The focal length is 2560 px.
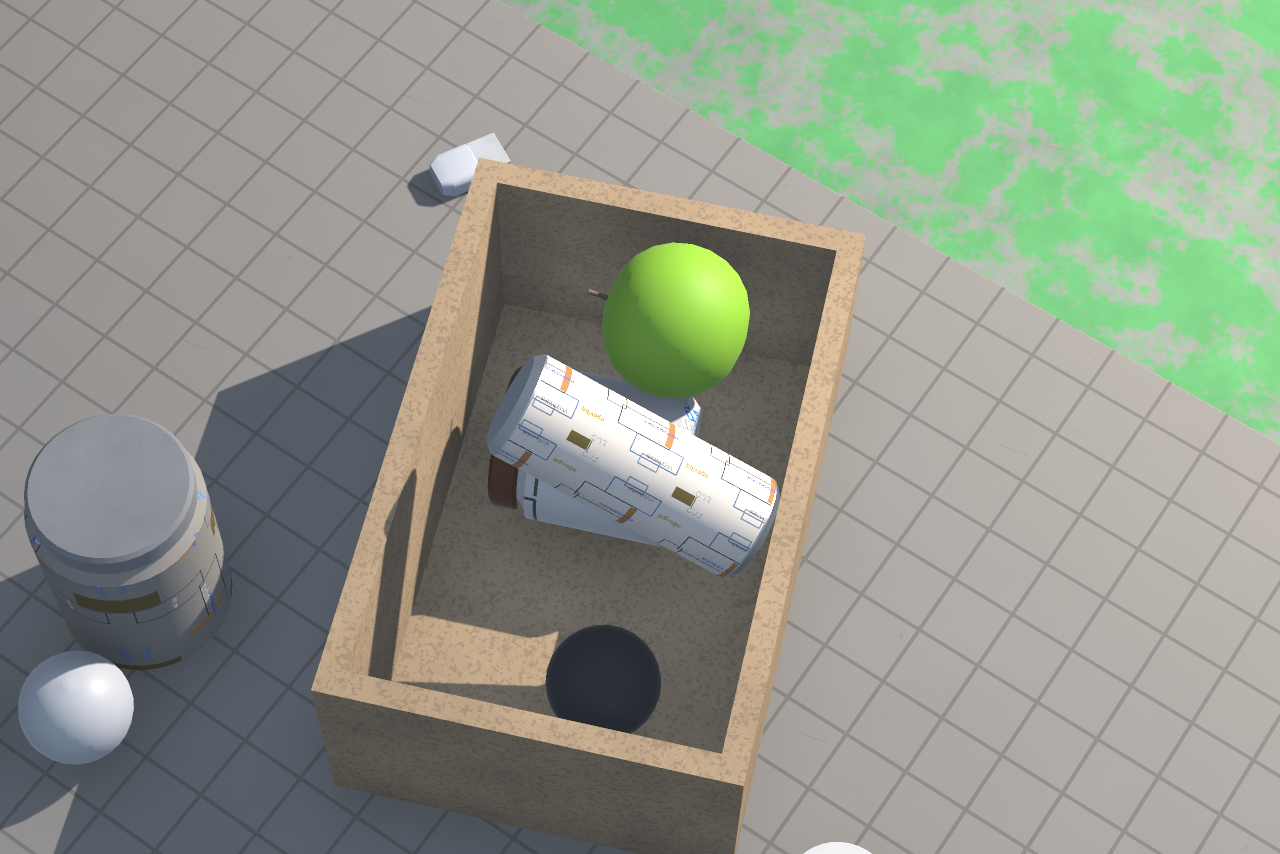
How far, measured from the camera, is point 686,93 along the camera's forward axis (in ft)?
7.49

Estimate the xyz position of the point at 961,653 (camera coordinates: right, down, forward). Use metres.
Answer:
(0.164, 0.115, 1.300)

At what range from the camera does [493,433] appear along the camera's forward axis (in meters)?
1.19

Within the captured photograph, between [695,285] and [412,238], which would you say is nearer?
[695,285]

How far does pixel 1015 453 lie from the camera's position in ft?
4.45

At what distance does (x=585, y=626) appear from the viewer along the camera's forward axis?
130.0 centimetres

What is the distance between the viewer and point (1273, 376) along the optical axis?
215.2 cm

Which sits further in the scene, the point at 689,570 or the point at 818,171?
the point at 818,171

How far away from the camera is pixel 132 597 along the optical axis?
1209 millimetres

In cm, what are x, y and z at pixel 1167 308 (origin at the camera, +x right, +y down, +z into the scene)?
(45.1, -10.1, 218.2)

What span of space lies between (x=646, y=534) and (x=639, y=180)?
302 millimetres

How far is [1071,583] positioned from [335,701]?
0.40 metres

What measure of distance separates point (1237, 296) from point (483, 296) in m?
1.05

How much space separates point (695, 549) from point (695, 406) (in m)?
0.12

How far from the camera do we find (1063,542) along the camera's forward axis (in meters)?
1.33

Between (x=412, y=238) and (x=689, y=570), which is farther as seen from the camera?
(x=412, y=238)

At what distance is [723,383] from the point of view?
4.495ft

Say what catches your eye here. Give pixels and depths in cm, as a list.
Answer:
- ball [75, 707]: 122.1 cm
